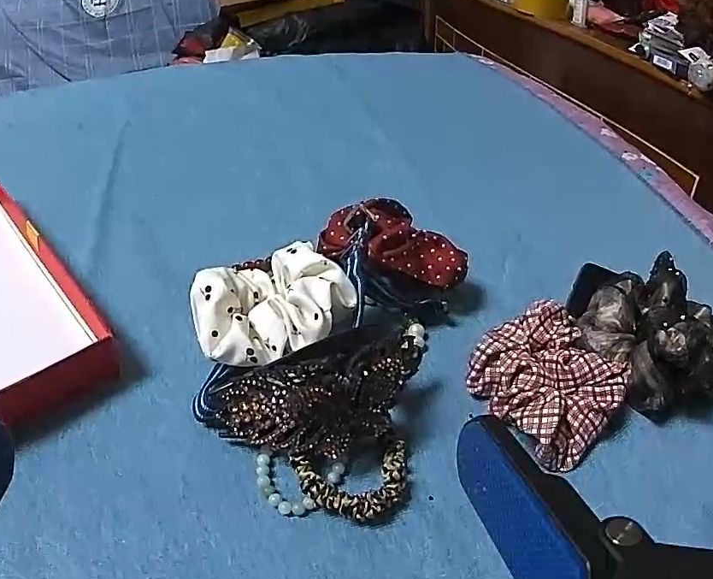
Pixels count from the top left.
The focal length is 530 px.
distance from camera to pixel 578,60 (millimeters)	777
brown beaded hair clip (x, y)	310,400
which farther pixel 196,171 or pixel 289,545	pixel 196,171
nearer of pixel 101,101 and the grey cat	No grey cat visible
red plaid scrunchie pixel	550,383
